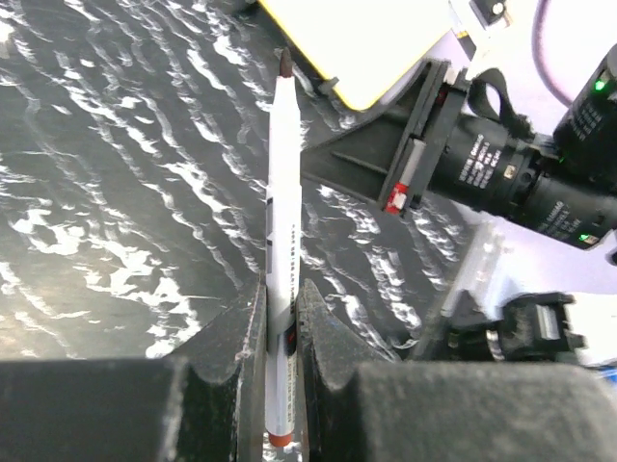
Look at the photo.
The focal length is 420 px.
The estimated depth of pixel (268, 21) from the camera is 22.2 inches.
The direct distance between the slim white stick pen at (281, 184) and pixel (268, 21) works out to 20.8 inches.
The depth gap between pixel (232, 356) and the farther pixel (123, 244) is 9.7 inches.
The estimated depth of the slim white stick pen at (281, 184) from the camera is 4.5 inches.
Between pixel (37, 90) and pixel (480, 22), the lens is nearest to pixel (480, 22).
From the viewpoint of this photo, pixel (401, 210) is 10.6 inches away.
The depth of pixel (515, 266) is 30.0 inches.
